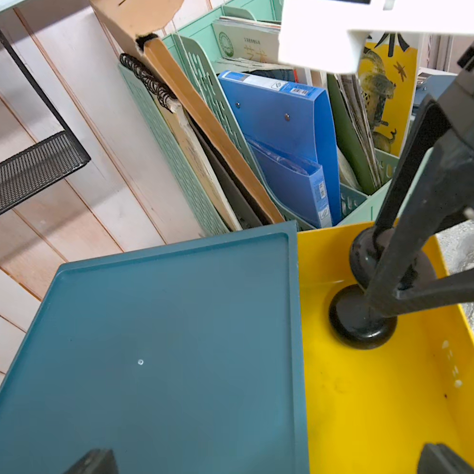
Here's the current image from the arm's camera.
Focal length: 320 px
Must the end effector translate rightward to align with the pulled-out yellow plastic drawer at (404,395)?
yep

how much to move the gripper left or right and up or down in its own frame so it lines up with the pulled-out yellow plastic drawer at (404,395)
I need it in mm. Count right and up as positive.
88, -70

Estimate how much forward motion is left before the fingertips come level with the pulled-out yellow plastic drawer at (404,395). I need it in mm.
89

